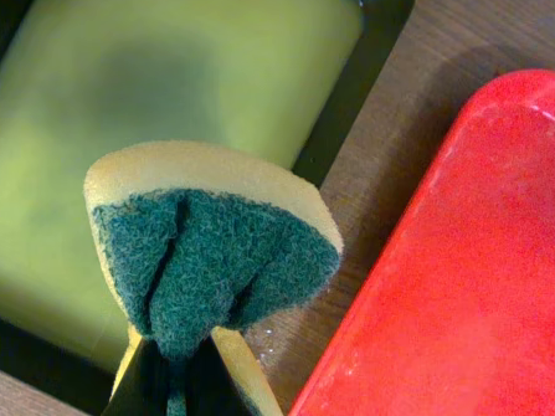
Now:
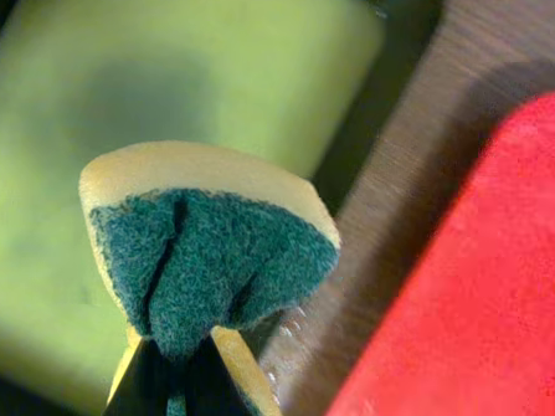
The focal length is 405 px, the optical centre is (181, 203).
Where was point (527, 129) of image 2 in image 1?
[490, 106]
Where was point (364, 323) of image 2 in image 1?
[346, 281]
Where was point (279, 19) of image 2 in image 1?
[271, 9]
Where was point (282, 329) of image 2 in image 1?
hidden
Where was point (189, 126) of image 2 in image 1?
[192, 108]
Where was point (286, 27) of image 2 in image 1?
[277, 17]
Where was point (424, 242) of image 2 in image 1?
[401, 208]
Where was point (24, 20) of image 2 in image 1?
[42, 10]
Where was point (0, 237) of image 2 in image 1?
[22, 206]
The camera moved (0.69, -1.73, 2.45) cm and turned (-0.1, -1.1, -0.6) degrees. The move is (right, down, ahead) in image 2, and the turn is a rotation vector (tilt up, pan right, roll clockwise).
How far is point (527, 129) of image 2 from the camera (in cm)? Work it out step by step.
Same point in image 1: (490, 106)
Lens distortion: small
Without the rotation = (490, 106) rotated by (0.1, 1.1, 0.6) degrees = (504, 107)
Shift in x = 504 - 527 = -23 px
Pixels from centre = 504 - 181 = 323 px
Depth = (focal length · move right - pixels from centre · move ahead) / shift = (405 · 0.69 - 323 · 2.45) / (-23) = (279.45 - 791.35) / (-23) = -511.9 / (-23) = 22.3 cm
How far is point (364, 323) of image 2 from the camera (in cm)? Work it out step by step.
Same point in image 1: (346, 281)
Lens distortion: small
Without the rotation = (346, 281) rotated by (0.1, 1.1, 0.6) degrees = (354, 283)
Shift in y = 283 - 323 = -40 px
Pixels from centre = 283 - 203 = 80 px
Depth = (focal length · move down - pixels from centre · move ahead) / shift = (405 · (-1.73) - 80 · 2.45) / (-40) = (-700.65 - 196) / (-40) = -896.65 / (-40) = 22.4 cm
